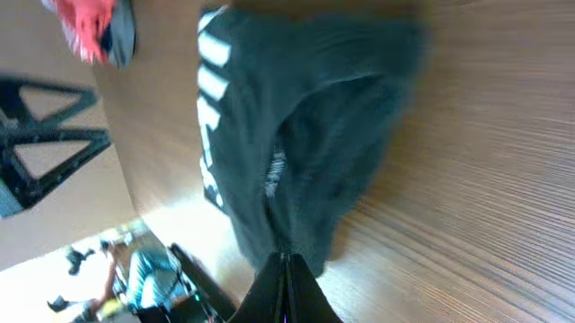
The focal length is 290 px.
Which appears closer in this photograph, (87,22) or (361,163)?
(361,163)

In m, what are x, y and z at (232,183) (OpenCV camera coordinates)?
(-0.048, 0.021, 0.265)

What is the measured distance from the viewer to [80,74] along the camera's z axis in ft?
2.690

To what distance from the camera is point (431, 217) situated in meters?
0.197

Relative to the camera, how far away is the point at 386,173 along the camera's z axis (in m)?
0.213

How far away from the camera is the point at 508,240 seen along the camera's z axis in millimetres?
166

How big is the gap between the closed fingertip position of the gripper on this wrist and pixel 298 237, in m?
0.154

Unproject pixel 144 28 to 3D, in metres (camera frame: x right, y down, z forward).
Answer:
(-0.223, -0.211, 0.459)

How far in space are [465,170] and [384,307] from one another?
15.1 centimetres

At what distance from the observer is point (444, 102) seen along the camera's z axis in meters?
0.170

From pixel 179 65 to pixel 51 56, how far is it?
2.016ft

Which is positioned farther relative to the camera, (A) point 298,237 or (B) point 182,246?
(B) point 182,246

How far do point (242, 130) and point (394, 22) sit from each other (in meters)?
0.131

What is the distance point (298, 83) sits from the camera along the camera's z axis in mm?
187

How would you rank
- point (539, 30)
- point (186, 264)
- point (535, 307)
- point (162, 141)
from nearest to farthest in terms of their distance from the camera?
point (539, 30) < point (535, 307) < point (162, 141) < point (186, 264)

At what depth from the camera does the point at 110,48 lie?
50.3 centimetres

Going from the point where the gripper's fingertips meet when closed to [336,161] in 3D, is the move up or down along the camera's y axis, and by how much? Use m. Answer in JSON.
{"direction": "up", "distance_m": 0.035}

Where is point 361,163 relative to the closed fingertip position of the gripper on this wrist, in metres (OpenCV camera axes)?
(0.055, -0.033, 0.114)

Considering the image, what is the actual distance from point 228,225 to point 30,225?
31.05 inches

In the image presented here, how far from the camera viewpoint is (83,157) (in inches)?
9.30

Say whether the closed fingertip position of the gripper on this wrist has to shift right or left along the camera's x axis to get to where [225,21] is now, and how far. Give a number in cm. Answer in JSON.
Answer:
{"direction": "left", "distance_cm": 4.8}

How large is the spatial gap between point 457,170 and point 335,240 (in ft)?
0.446

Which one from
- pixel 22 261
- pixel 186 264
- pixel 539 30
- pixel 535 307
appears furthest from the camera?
pixel 22 261

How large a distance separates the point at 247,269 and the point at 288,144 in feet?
0.995

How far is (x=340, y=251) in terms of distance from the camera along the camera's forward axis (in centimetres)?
27.6

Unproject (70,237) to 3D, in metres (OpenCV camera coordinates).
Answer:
(-0.693, 0.248, 0.933)

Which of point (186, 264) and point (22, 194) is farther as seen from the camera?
point (186, 264)
